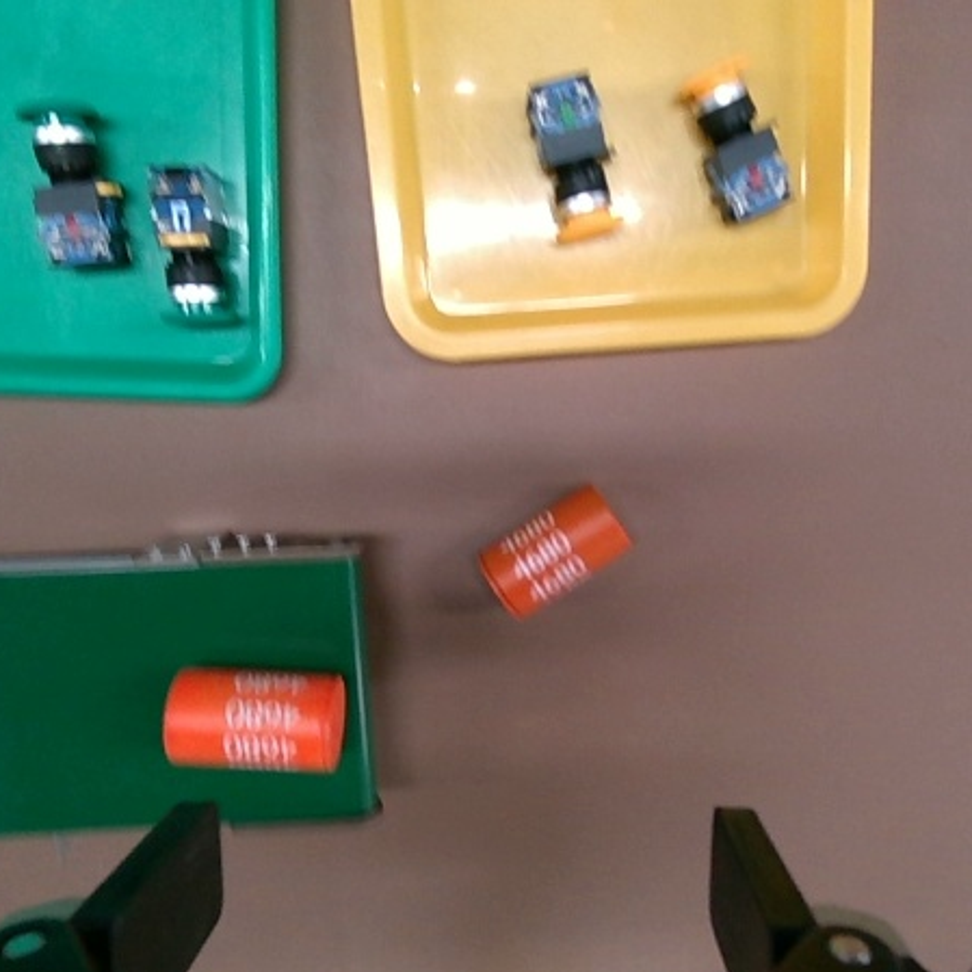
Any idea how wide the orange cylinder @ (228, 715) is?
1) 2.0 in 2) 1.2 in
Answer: 1
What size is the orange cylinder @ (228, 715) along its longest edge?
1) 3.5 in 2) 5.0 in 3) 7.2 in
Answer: 1
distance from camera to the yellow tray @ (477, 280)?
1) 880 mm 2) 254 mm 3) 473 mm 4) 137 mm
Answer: 3
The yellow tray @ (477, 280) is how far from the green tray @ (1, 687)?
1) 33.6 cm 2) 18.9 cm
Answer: 1
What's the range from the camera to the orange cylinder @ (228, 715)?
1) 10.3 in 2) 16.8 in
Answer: 2
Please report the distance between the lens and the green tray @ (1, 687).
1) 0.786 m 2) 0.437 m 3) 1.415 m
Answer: 2
